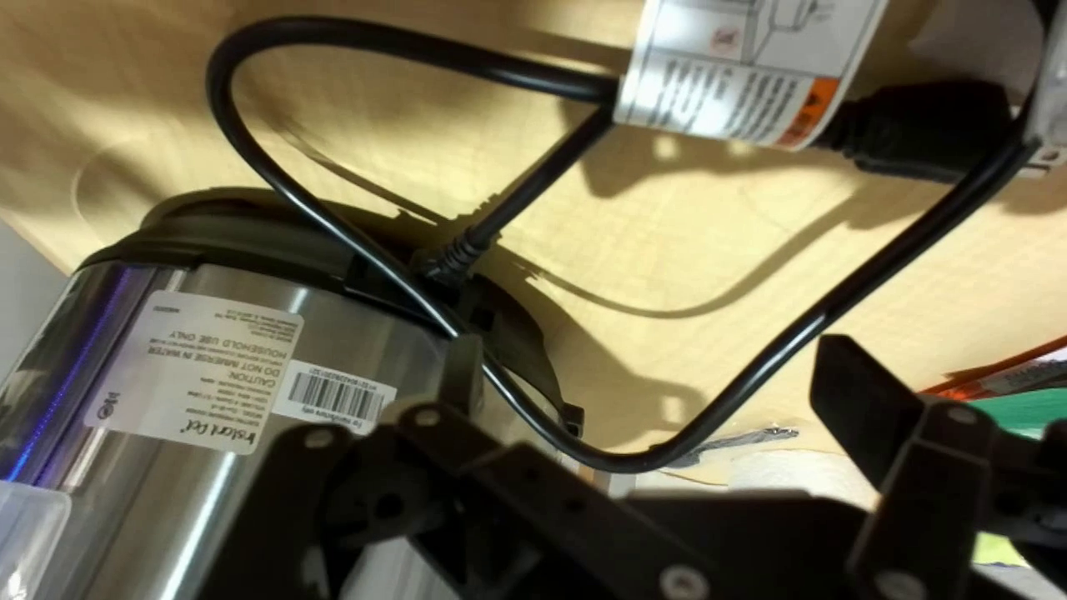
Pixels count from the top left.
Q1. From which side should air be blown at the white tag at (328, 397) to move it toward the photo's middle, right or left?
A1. Left

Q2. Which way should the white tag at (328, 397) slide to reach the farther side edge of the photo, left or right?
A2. Right

